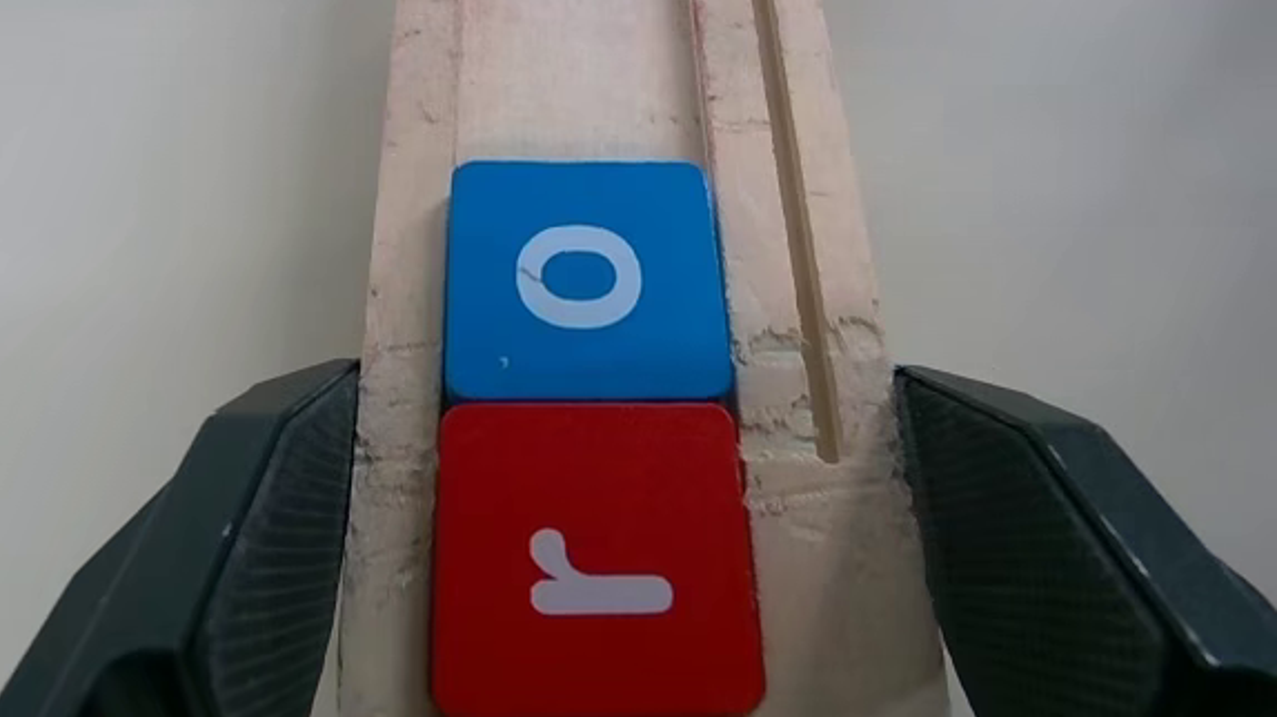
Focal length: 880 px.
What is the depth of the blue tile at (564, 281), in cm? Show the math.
True size ≈ 3.0 cm
Edges: (448, 281), (721, 281)
Size in pixels = 721 − 448 = 273 px
Depth = focal length × true size / size in pixels = 880 × 3.0 / 273 = 9.7 cm
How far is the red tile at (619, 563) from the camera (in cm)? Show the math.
True size ≈ 3.0 cm
Edges: (434, 563), (750, 563)
Size in pixels = 750 − 434 = 316 px
Depth = focal length × true size / size in pixels = 880 × 3.0 / 316 = 8.4 cm
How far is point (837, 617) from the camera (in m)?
0.09
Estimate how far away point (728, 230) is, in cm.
10.5
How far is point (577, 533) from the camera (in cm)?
8.5
